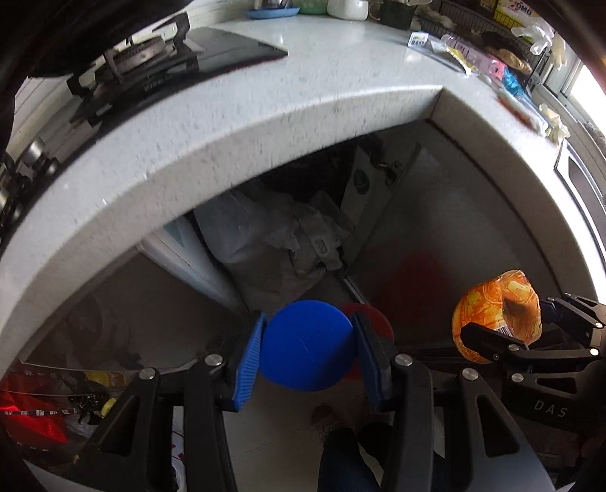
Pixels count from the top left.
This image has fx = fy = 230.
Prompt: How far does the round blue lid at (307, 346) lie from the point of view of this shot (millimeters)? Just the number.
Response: 99

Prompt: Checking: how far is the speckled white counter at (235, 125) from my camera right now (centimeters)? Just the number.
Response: 11.0

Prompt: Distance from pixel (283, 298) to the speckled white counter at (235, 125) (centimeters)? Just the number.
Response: 62.7

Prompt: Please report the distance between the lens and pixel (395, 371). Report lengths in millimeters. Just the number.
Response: 70

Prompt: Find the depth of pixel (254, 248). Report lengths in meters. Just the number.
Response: 0.458

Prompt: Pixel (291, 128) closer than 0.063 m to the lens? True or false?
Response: False.

